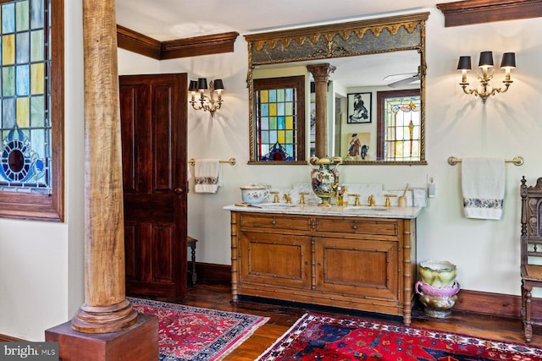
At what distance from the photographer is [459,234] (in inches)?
147

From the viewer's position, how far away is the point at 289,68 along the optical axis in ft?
14.2

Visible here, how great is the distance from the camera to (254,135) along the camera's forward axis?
4.49 meters

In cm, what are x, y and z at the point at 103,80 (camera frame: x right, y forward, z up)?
(-82, 215, 49)

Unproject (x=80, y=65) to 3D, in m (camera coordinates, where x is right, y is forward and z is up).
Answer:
(-1.13, 2.58, 0.68)

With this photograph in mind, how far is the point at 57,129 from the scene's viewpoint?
2.56 metres

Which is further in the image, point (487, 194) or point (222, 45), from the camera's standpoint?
point (222, 45)

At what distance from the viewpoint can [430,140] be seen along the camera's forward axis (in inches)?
150

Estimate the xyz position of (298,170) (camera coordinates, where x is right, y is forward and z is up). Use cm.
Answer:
(27, 432, 10)

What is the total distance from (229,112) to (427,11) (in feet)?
6.91

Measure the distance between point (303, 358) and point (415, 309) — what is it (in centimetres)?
137

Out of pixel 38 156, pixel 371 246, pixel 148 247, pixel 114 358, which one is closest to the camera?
pixel 114 358

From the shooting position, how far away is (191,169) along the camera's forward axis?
15.8 ft

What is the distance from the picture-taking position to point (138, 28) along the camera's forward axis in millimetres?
4309

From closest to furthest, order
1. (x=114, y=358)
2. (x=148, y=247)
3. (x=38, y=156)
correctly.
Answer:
(x=114, y=358) → (x=38, y=156) → (x=148, y=247)

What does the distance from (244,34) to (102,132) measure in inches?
107

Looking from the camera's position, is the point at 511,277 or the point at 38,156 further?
the point at 511,277

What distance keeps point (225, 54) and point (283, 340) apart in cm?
297

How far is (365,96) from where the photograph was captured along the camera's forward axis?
13.1ft

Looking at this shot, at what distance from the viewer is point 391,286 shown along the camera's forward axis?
3.40 meters

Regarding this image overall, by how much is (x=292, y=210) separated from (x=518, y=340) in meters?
1.91

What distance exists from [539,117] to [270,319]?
2.67 meters

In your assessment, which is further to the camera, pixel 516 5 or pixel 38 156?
pixel 516 5
